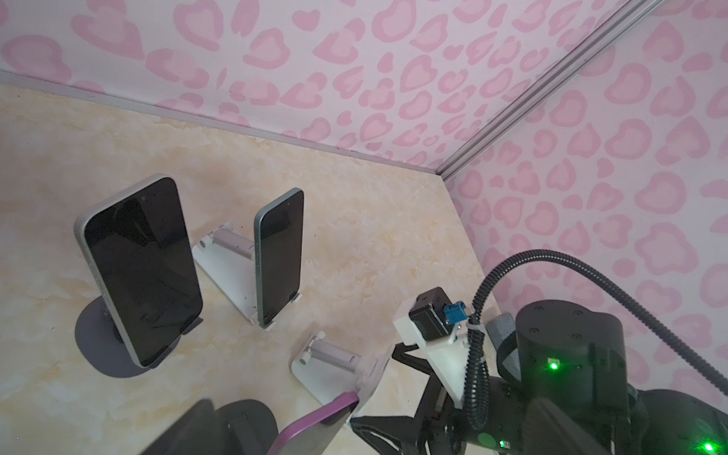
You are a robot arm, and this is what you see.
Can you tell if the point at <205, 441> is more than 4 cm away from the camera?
yep
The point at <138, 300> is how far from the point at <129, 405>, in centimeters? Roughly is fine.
roughly 12 cm
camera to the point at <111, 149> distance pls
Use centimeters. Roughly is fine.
roughly 41 cm
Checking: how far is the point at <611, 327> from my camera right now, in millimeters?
roughly 237 mm
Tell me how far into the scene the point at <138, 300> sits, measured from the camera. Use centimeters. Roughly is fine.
roughly 26 cm
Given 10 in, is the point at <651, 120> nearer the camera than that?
nope
